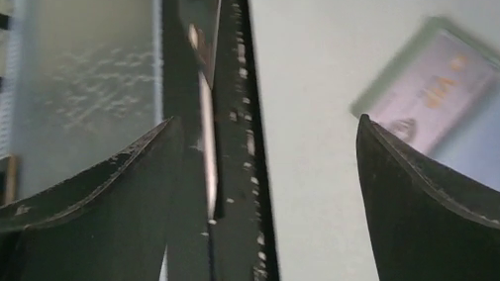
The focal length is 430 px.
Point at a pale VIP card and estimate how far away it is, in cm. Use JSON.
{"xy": [449, 77], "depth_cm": 32.3}
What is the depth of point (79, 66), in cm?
61.0
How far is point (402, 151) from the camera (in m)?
0.11
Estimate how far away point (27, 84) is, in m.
0.68
